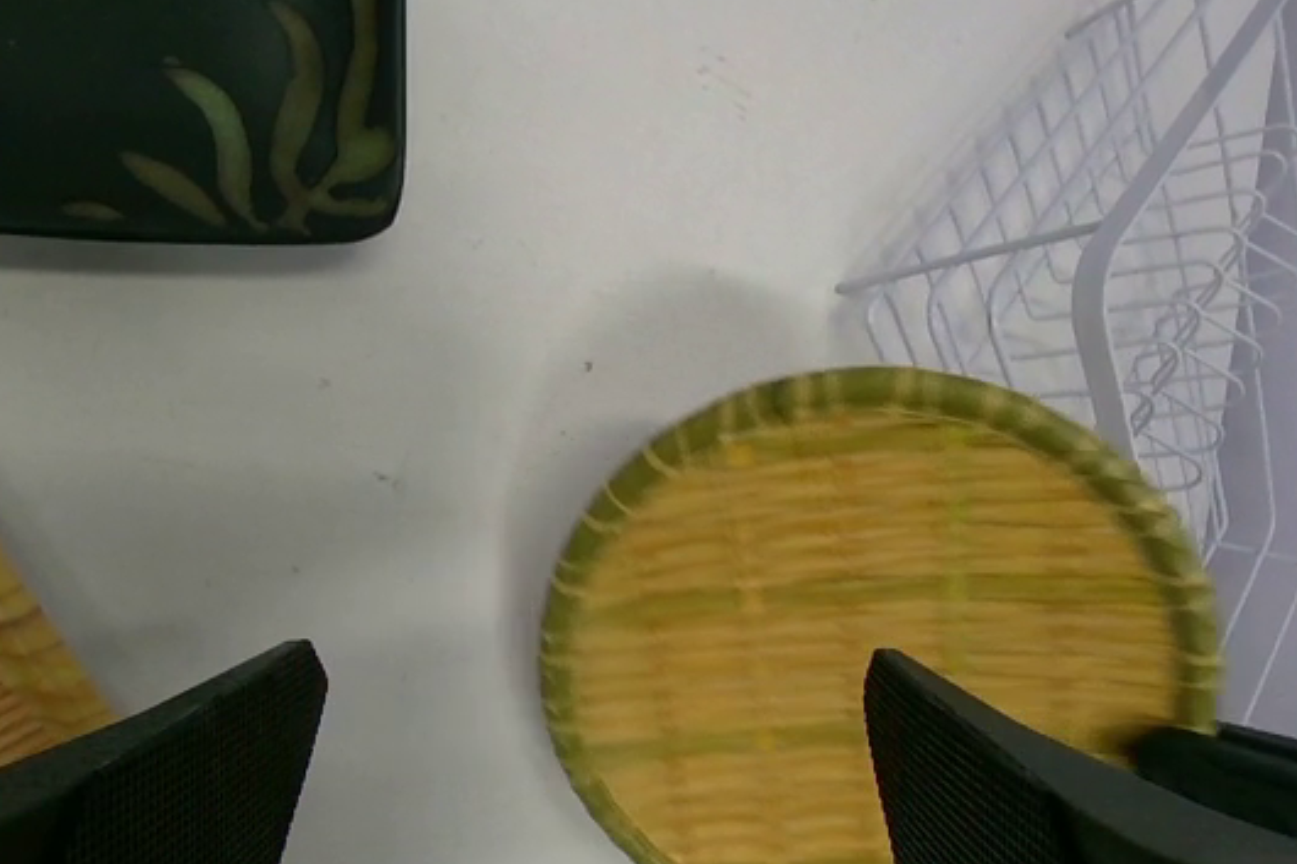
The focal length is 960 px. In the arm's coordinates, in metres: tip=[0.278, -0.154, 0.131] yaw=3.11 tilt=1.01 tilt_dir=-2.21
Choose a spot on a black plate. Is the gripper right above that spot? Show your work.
Black plate: pixel (135, 96)
Going straight down, the gripper lands at: (277, 571)
Error right in the picture ≈ -0.034 m
Error up in the picture ≈ 0.103 m
Picture right, in the arm's axes = (cos(yaw), sin(yaw)) = (cos(3.11), sin(3.11)) = (-1.000, 0.032)
Picture up, in the arm's axes = (-sin(yaw), cos(yaw)) = (-0.032, -1.000)
Move = error right * picture right + error up * picture up = -0.034 * (-1.000, 0.032) + 0.103 * (-0.032, -1.000) = (0.031, -0.104) m
Goal = tip + move = (0.278, -0.154) + (0.031, -0.104) = (0.309, -0.258) m
Distance to move = sqrt(0.031^2 + (-0.104)^2) = 0.109 m
Lined up (within 0.02 m)? 0.109 >= 0.02, so no
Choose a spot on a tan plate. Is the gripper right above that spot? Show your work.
Tan plate: pixel (833, 515)
Going straight down, the gripper lands at: (277, 571)
Error right in the picture ≈ 0.107 m
Error up in the picture ≈ 0.015 m
Picture right, in the arm's axes = (cos(yaw), sin(yaw)) = (cos(3.11), sin(3.11)) = (-1.000, 0.032)
Picture up, in the arm's axes = (-sin(yaw), cos(yaw)) = (-0.032, -1.000)
Move = error right * picture right + error up * picture up = 0.107 * (-1.000, 0.032) + 0.015 * (-0.032, -1.000) = (-0.107, -0.012) m
Goal = tip + move = (0.278, -0.154) + (-0.107, -0.012) = (0.171, -0.166) m
Distance to move = sqrt((-0.107)^2 + (-0.012)^2) = 0.108 m
Lined up (within 0.02 m)? 0.108 >= 0.02, so no
